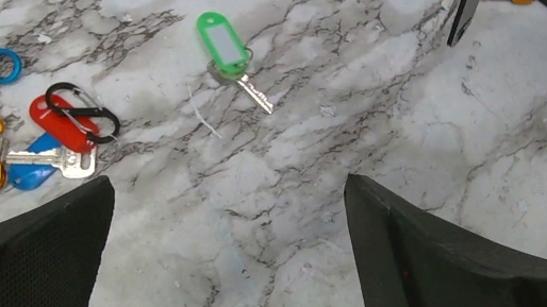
Claim one: the black carabiner at pixel (93, 111) sits left of the green key tag at pixel (230, 55). Claim two: the black carabiner at pixel (93, 111) sits right of the green key tag at pixel (230, 55). Which claim is true, the first claim or the second claim?
the first claim
Which way should the camera pan to bring the red tag at pixel (60, 126) to the centre of the view, left or right?
left
To crop this photo so the green key tag at pixel (230, 55) stays in but the black carabiner at pixel (93, 111) is cut off, which side should I trim from, left or right?
left
If you scatter-plot the objects' pixel coordinates on matplotlib's default y-up axes without inverting them, which of the green key tag at pixel (230, 55) or the black carabiner at pixel (93, 111) is plotted lower?
the green key tag
Is the pixel column number of the red tag at pixel (60, 126) lower than that of the image's centre column?
yes
